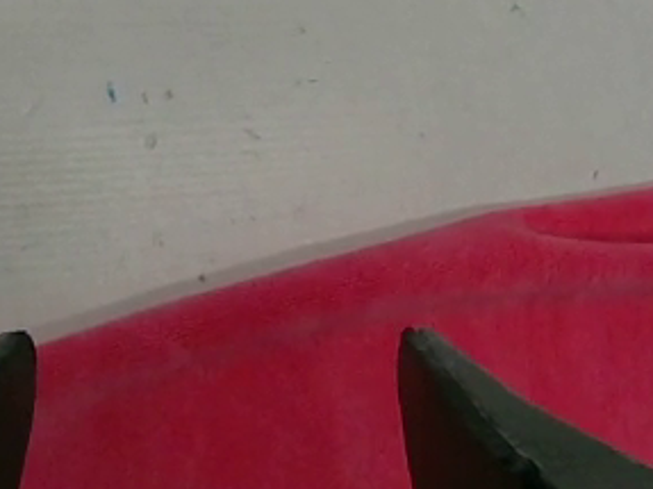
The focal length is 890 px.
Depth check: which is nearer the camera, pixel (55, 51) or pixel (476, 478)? pixel (476, 478)
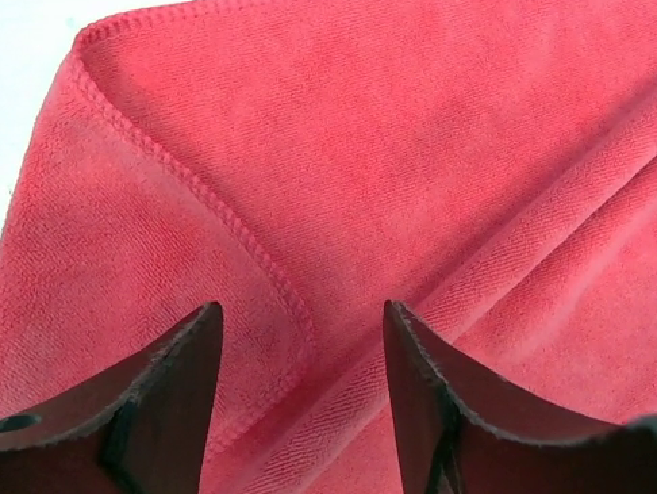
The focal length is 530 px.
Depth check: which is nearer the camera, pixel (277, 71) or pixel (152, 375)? pixel (152, 375)
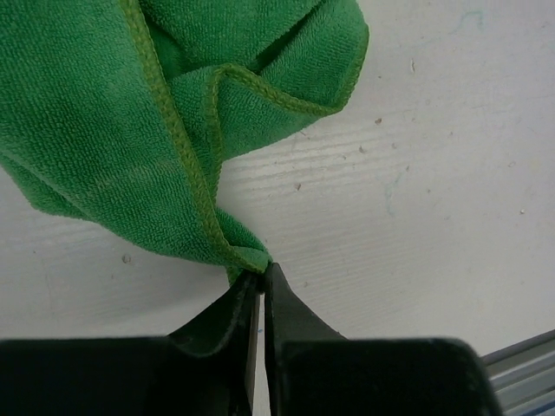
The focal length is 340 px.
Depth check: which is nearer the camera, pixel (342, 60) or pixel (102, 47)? pixel (102, 47)
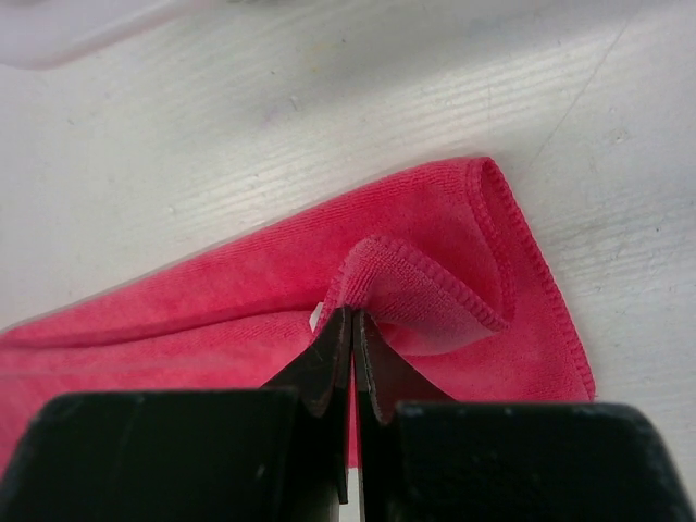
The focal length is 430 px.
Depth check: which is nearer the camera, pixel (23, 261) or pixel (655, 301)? pixel (655, 301)
